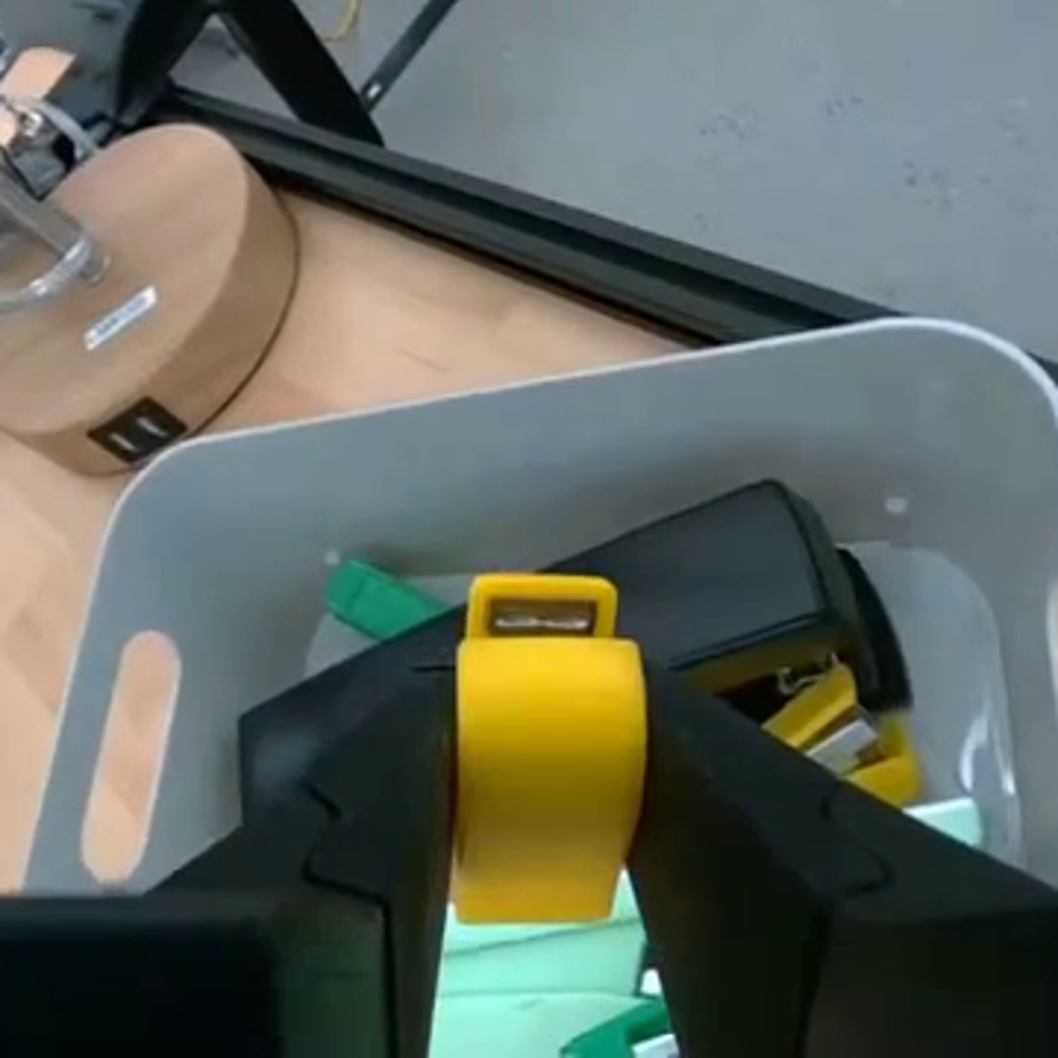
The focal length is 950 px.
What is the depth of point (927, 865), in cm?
6.1
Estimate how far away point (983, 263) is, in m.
1.136
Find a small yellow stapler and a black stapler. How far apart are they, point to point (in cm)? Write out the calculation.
Small yellow stapler: pixel (542, 733), depth ≈ 8.9 cm
Black stapler: pixel (727, 574), depth ≈ 17.3 cm
Difference across the image ≈ 4.4 cm
Depth difference = 17.3 − 8.9 = 8.4 cm
Total distance = √(difference across the image² + depth difference²) = √(4.4² + 8.4²) = 9.5 cm
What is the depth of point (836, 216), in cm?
125.3
